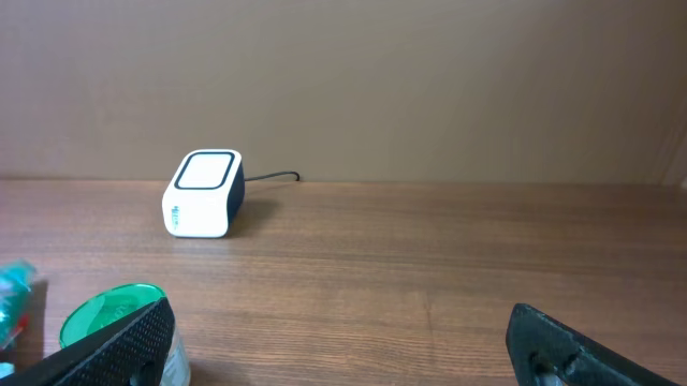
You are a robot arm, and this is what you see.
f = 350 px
Q: If an object at the centre and the green-lidded jar were listed from right to left, would the green-lidded jar be listed before or after the centre object?
A: after
Q: In a selfie-style mirrored version of this photo, is the green-lidded jar on the right side?
A: yes
